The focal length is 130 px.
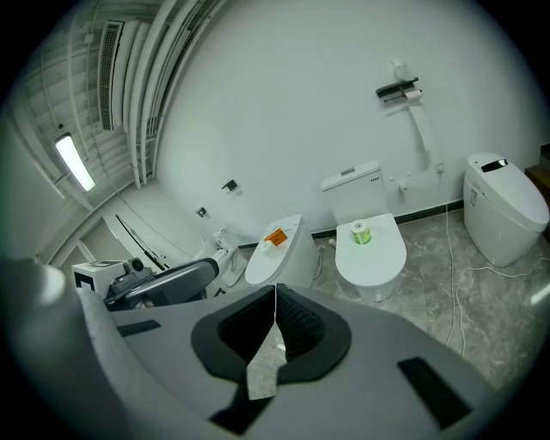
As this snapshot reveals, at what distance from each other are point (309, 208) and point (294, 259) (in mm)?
621

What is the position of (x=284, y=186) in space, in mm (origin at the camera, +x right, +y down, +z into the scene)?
(99, -343, 1300)

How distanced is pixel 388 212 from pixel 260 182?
1.201 metres

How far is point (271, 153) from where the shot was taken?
1.138 metres

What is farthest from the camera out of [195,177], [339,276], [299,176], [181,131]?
[195,177]

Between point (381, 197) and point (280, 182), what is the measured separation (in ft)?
2.968

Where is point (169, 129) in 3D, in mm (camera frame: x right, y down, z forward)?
(-1620, -1390, 1425)

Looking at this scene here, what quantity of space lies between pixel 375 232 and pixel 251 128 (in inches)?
50.53

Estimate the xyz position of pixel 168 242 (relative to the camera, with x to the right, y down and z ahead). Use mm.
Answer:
(-2558, 554, 2566)

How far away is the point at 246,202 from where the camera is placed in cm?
169.8

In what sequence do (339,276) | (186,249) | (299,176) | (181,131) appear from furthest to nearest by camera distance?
(186,249) > (181,131) > (299,176) > (339,276)

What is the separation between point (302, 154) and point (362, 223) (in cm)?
74.9

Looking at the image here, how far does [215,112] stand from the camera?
1.058 meters

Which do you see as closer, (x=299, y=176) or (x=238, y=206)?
(x=299, y=176)

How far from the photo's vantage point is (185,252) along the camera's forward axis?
9.152 ft

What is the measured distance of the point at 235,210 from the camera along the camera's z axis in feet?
6.243

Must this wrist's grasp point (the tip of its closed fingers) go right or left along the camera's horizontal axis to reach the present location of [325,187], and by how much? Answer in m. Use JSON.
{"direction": "right", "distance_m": 0.314}

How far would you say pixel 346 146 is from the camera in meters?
0.834

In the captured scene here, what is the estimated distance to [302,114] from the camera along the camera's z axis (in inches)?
32.35

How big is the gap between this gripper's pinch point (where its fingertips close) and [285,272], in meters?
0.815

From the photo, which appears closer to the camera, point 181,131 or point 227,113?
point 227,113

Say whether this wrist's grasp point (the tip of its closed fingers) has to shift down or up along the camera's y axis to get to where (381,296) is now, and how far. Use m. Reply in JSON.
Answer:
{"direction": "down", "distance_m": 0.400}

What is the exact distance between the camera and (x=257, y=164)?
127.7 centimetres

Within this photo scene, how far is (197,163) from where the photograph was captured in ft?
5.379

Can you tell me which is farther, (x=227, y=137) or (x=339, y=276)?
(x=227, y=137)

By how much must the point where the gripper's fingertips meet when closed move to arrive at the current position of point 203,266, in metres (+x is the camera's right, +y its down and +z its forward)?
(-0.069, -0.003, 0.016)

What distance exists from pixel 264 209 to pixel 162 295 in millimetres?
1554
